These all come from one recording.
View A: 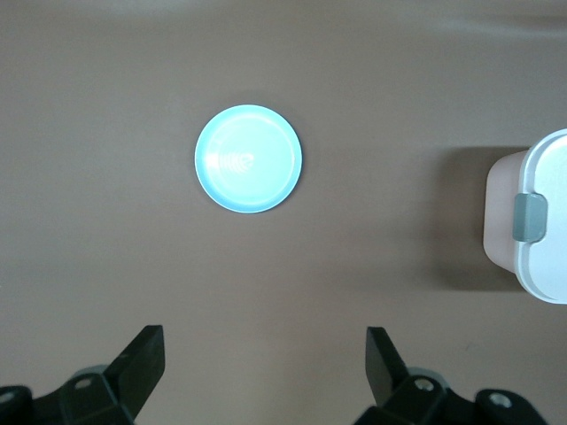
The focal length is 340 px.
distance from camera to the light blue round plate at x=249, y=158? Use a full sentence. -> The distance from the camera to the light blue round plate at x=249, y=158 is 60.9 centimetres.
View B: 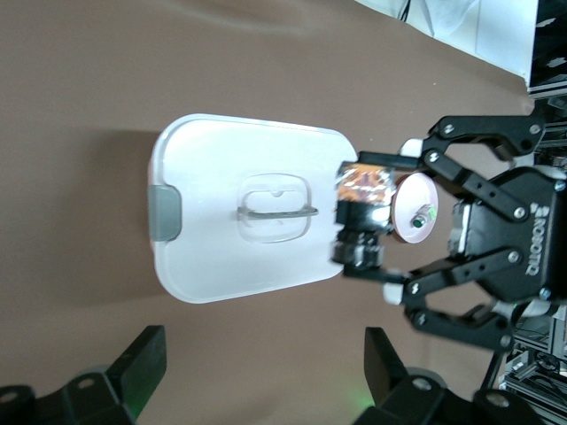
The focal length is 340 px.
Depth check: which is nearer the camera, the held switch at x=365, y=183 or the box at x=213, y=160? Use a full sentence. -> Comparing the held switch at x=365, y=183 and the box at x=213, y=160, the smaller distance from the camera belongs to the held switch.
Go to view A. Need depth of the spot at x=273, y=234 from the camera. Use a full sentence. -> The distance from the camera to the spot at x=273, y=234 is 62.2 centimetres.
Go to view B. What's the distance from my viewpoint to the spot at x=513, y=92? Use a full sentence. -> The range from the camera to the spot at x=513, y=92 is 120.3 centimetres.
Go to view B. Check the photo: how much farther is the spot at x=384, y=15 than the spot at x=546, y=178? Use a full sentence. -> The spot at x=384, y=15 sits deeper in the scene than the spot at x=546, y=178, by 58.3 centimetres.
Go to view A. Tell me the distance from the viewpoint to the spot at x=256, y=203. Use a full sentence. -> The spot at x=256, y=203 sits 61.1 centimetres from the camera.
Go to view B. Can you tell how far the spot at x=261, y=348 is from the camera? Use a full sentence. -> The range from the camera to the spot at x=261, y=348 is 68.0 centimetres.
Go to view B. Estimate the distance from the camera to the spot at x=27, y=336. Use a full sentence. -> Measured from the camera, the spot at x=27, y=336 is 46.0 centimetres away.
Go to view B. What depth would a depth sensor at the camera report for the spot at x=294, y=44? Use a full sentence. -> The distance between the camera and the spot at x=294, y=44 comes out to 66.6 centimetres.
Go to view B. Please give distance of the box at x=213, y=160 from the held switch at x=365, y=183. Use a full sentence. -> As the crow flies, the box at x=213, y=160 to the held switch at x=365, y=183 is 24.9 centimetres.
